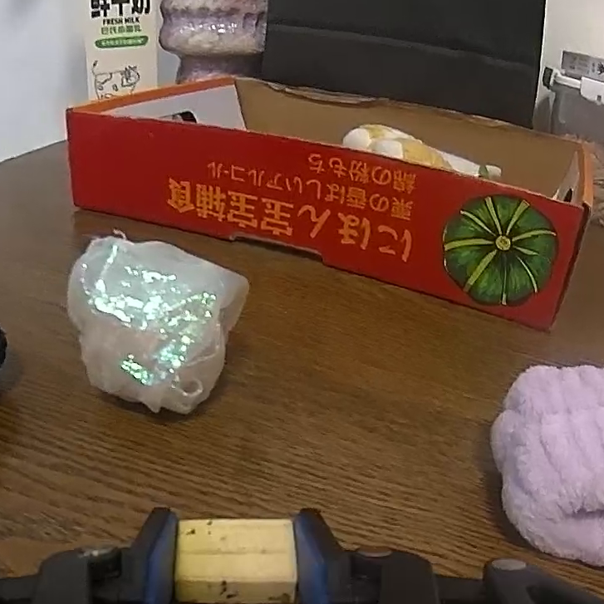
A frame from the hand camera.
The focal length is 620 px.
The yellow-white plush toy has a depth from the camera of 334 millimeters.
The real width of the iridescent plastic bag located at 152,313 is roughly 55 millimeters.
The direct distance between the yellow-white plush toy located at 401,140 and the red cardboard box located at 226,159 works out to 104 millimeters.
